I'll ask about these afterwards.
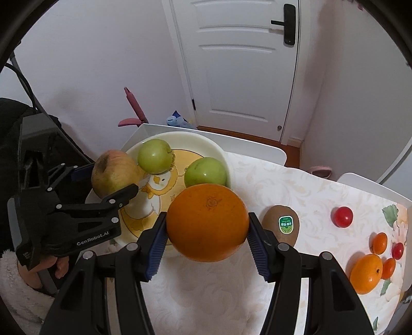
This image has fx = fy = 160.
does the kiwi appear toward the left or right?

right

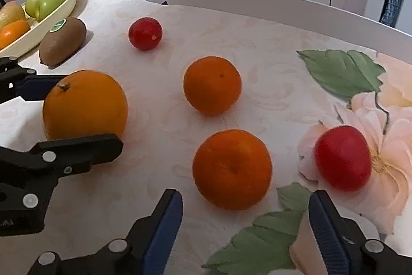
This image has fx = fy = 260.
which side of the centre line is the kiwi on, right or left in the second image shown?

left

